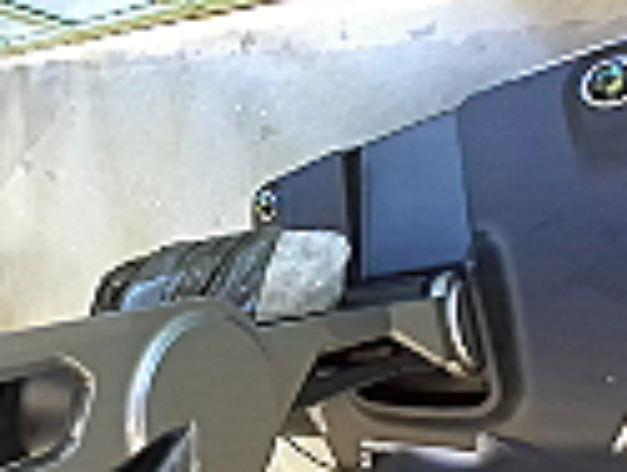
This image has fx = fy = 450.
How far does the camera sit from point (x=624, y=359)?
48.9 cm.

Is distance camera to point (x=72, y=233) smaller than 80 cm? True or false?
False.

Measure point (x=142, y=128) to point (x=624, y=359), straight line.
158.2 cm.

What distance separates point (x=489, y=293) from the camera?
56.7 cm.

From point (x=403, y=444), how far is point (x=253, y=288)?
29.0 cm.

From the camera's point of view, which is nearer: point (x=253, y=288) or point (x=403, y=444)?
Point (x=253, y=288).

